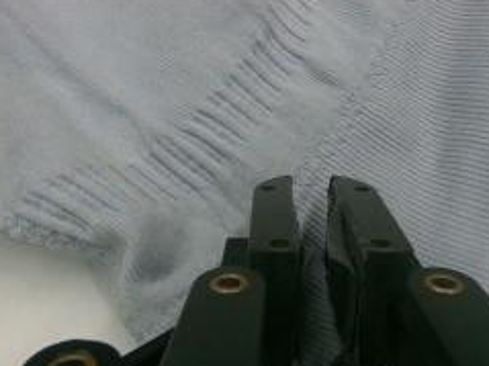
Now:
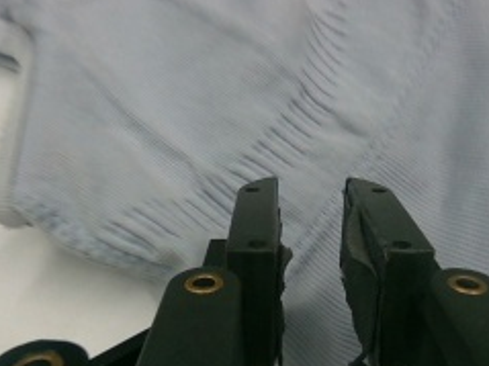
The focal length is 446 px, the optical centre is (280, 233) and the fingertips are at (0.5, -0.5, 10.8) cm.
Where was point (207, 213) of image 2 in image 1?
[156, 182]
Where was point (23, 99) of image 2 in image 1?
out of view
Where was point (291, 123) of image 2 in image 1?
[255, 71]
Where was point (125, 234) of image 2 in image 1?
[51, 207]
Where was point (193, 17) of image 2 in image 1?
out of view
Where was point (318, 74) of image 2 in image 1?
[286, 12]
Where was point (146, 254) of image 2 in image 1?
[78, 232]
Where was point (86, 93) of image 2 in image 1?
out of view
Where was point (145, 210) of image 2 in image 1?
[76, 178]
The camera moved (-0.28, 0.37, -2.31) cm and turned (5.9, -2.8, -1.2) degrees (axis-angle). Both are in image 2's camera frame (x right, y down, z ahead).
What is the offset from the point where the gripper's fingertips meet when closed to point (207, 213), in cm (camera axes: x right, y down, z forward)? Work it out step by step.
In image 1: (156, 182)
Lens distortion: small
With the camera's turn undone = (156, 182) rotated by (-5.9, 2.8, 1.2) degrees = (181, 226)
Parallax in x = 181 - 207 = -26 px
Pixels from centre = 181 - 280 = -99 px
Depth = (focal length · move right - pixels from centre · move ahead) / parallax = (446 · (-0.28) - (-99) · (-2.31)) / (-26) = (-124.88 - 228.69) / (-26) = -353.57 / (-26) = 13.6 cm
Right of the camera = (x - centre x) · depth / focal length = (207 - 280) · 13.6 / 446 = -2.2 cm
Down from the camera = (y - centre y) · depth / focal length = (213 - 233) · 13.6 / 446 = -0.6 cm
Offset = (right, down, depth) - fingertips = (-2.2, -0.6, 13.6) - (0.5, -0.5, 10.8) = (-2.7, -0.1, 2.8) cm
If I closed now, would that point be between the fingertips? no
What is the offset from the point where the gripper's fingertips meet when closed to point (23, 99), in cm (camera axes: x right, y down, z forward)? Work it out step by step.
In image 1: out of view, so can't triangulate
Depth by eye ≈ 13.4 cm
Right of the camera = (x - centre x) · depth / focal length = (23 - 280) · 13.4 / 446 = -7.7 cm
Down from the camera = (y - centre y) · depth / focal length = (99 - 233) · 13.4 / 446 = -4.0 cm
Offset = (right, down, depth) - fingertips = (-7.7, -4.0, 13.4) - (0.5, -0.5, 10.8) = (-8.2, -3.5, 2.6) cm
If I closed now, would that point be between the fingertips? no
